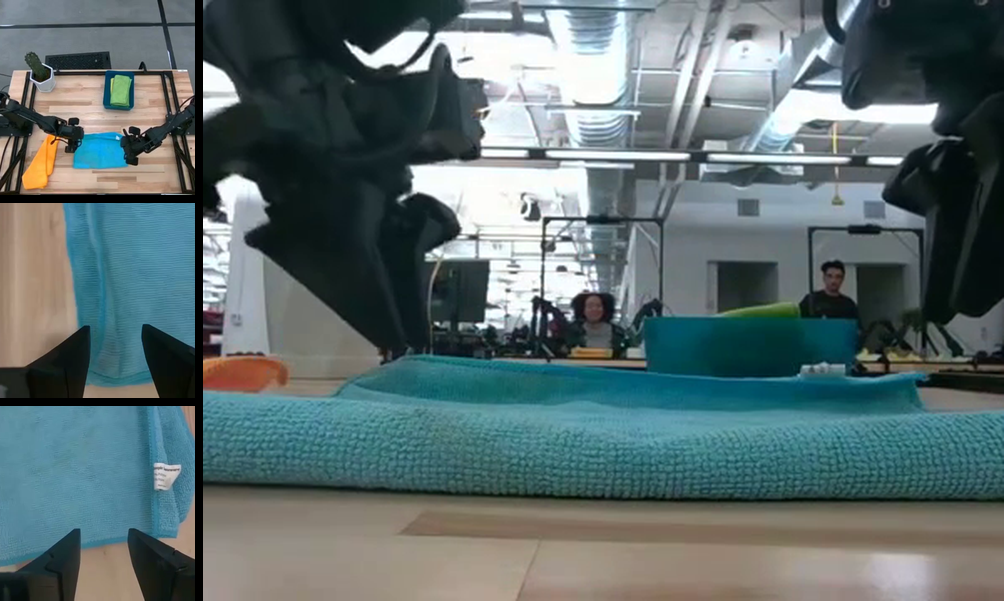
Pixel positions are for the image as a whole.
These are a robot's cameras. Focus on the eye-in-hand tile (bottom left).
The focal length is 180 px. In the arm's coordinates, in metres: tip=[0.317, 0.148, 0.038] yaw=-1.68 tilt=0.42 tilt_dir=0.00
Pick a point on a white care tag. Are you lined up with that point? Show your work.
White care tag: pixel (165, 474)
Where the gripper would land: (102, 528)
Gap right in the picture: about 0.053 m
Gap up in the picture: about 0.046 m
Picture right, in the arm's axes = (cos(yaw), sin(yaw)) = (cos(-1.68), sin(-1.68)) = (-0.109, -0.994)
Picture up, in the arm's axes = (-sin(yaw), cos(yaw)) = (0.994, -0.109)
Move = gap right * picture right + gap up * picture up = 0.053 * (-0.109, -0.994) + 0.046 * (0.994, -0.109) = (0.040, -0.058) m
New position = tip + move = (0.317, 0.148) + (0.040, -0.058) = (0.357, 0.090) m
Length of the move = sqrt(0.040^2 + (-0.058)^2) = 0.070 m
Lined up (within 0.02 m)? 0.070 >= 0.02, so no
